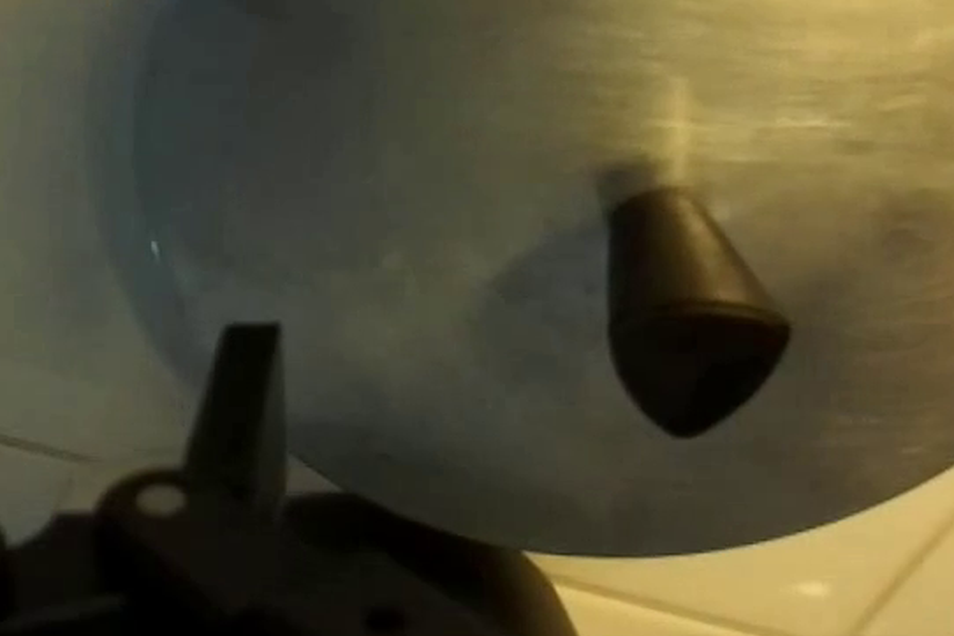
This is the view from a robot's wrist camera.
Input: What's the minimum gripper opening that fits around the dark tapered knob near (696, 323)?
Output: Around 2.0 cm across.
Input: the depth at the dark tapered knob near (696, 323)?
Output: Depth: 15.1 cm.
